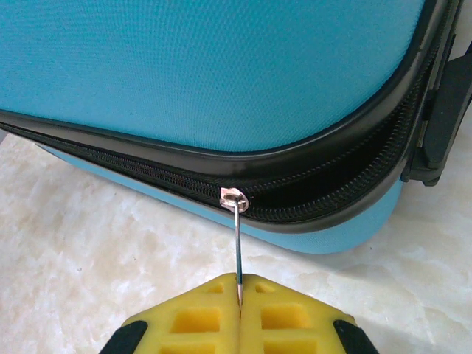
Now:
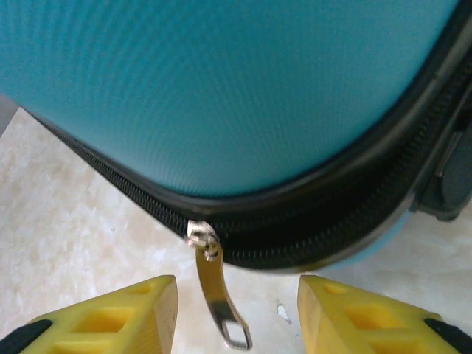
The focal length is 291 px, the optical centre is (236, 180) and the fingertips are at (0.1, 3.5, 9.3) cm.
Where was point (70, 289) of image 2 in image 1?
[35, 333]
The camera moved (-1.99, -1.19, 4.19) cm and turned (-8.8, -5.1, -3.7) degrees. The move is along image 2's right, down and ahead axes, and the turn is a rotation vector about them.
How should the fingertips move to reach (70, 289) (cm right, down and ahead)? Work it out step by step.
Same point in image 1: (35, 333)
Lens distortion: small
Corrected for the turn = (35, 333) rotated by (8.8, 5.1, 3.7) degrees = (75, 263)
Shift in y = 263 - 289 = -26 px
Pixels from centre = 263 - 180 = 83 px
Depth = (focal length * move down - pixels from centre * move ahead) / shift = (291 * (-1.19) - 83 * 4.19) / (-26) = (-346.29 - 347.77) / (-26) = -694.06 / (-26) = 26.7 cm
Right of the camera ~ -15.4 cm
Down from the camera ~ 10.2 cm
From the fingertips = (right, down, depth) - fingertips = (-15.4, 10.2, 26.7) - (0.1, 3.5, 9.3) = (-15.5, 6.7, 17.4) cm
Between the fingers? no
